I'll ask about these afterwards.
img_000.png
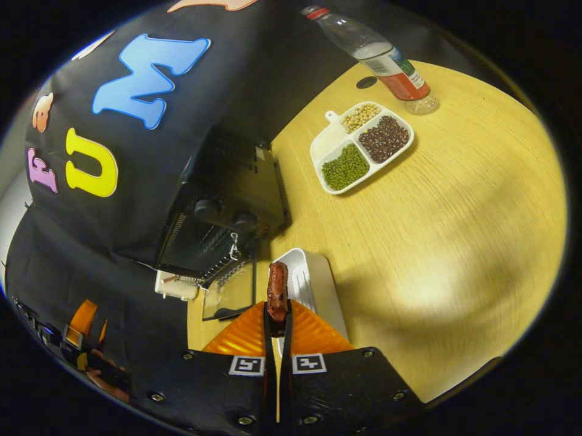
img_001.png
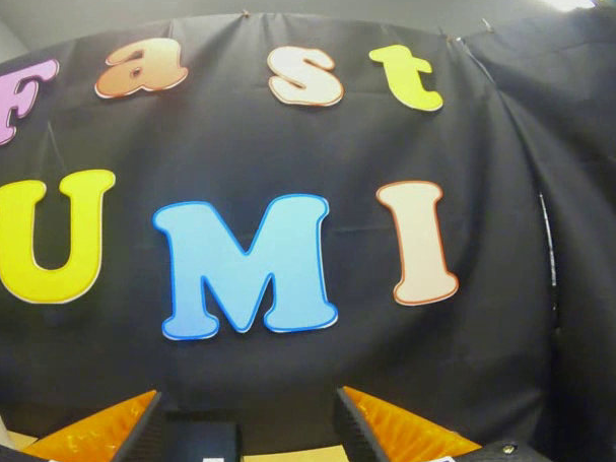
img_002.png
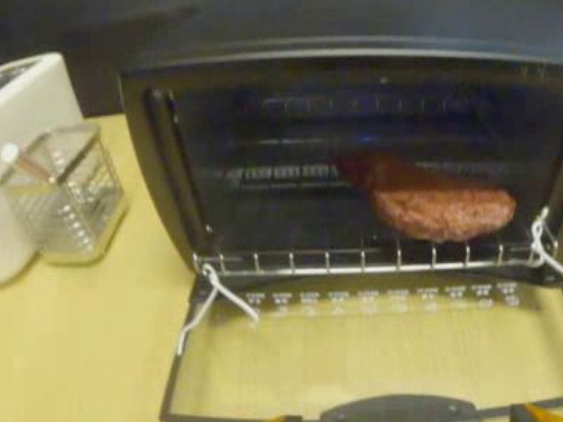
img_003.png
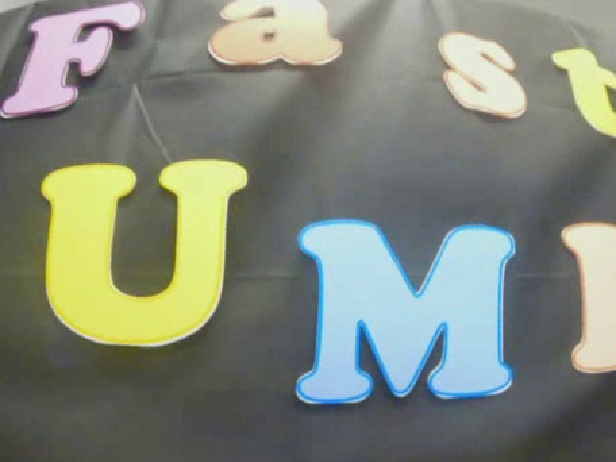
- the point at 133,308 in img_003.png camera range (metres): 0.613
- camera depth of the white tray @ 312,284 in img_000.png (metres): 0.181
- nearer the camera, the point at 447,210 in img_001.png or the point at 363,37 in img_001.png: point at 447,210 in img_001.png
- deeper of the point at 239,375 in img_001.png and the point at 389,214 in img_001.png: point at 389,214 in img_001.png
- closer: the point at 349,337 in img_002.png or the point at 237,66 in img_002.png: point at 237,66 in img_002.png
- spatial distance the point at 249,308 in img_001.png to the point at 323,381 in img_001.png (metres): 0.255
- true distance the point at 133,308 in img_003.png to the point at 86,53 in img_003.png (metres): 0.594
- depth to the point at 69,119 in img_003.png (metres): 0.679
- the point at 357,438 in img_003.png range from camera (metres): 0.592
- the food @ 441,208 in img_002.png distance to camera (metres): 0.282
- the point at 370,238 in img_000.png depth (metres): 0.201
